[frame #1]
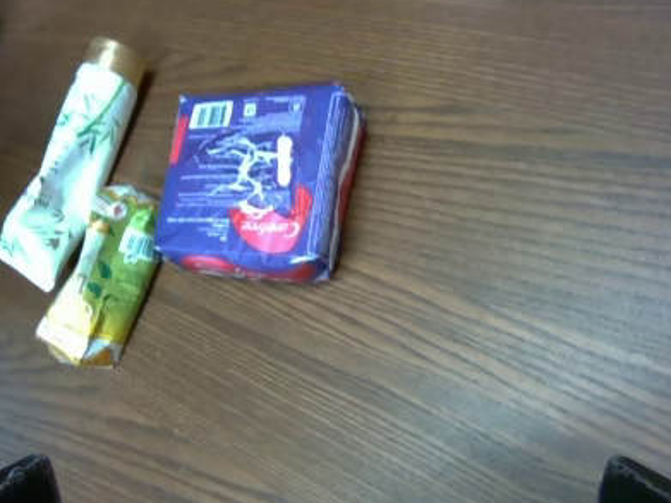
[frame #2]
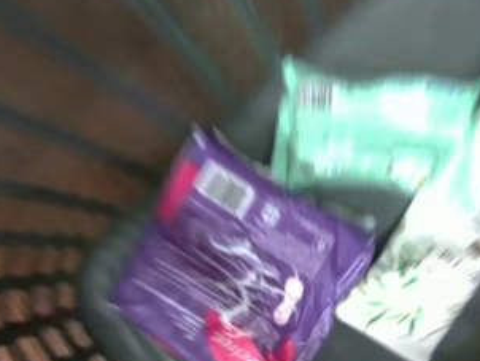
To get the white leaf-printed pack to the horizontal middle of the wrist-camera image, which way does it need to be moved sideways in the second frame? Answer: Left.
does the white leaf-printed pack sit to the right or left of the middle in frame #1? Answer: Left.
